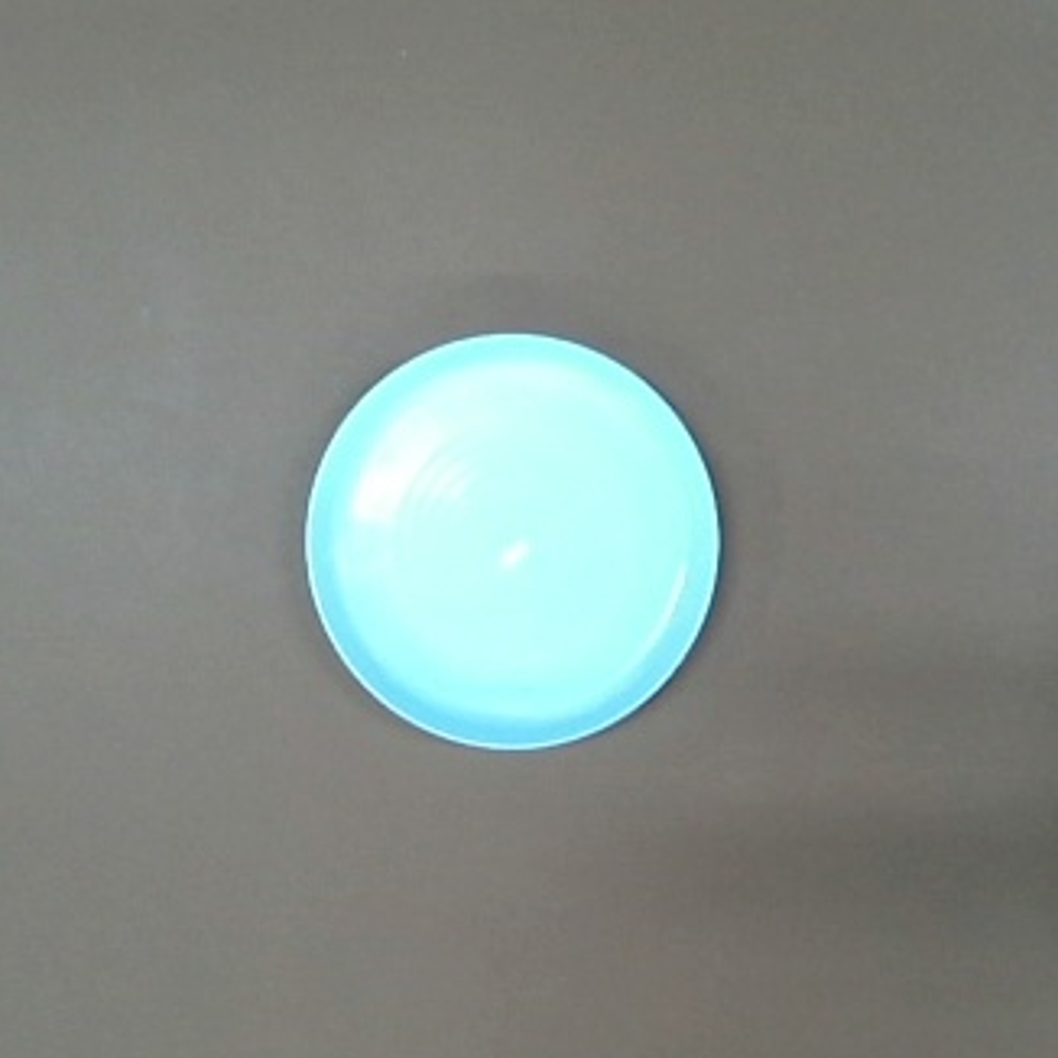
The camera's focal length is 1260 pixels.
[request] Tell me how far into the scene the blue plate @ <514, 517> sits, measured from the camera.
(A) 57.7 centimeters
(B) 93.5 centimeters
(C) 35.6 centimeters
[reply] A
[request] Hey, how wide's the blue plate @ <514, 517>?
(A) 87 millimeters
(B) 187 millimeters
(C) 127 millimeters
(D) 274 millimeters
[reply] B
